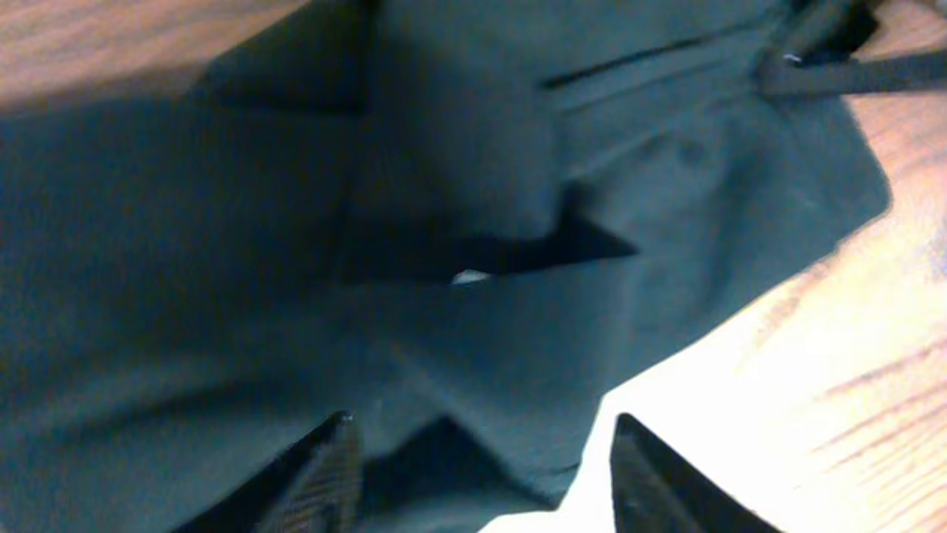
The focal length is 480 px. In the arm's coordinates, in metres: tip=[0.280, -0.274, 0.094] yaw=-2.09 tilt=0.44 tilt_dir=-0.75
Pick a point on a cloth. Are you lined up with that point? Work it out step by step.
Cloth: at (446, 222)
Spot straight below the gripper: (450, 349)
Gap right in the picture ~ -0.002 m
Gap up in the picture ~ 0.048 m
Picture right, in the arm's axes = (cos(yaw), sin(yaw)) = (cos(-2.09), sin(-2.09)) = (-0.496, -0.868)
Picture up, in the arm's axes = (-sin(yaw), cos(yaw)) = (0.868, -0.496)
Move = gap right * picture right + gap up * picture up = -0.002 * (-0.496, -0.868) + 0.048 * (0.868, -0.496) = (0.043, -0.022) m
Goal = tip + move = (0.280, -0.274) + (0.043, -0.022) = (0.323, -0.296) m
Length of the move = sqrt(0.043**2 + (-0.022)**2) = 0.048 m
Lined up (within 0.02 m)? 0.048 >= 0.02, so no
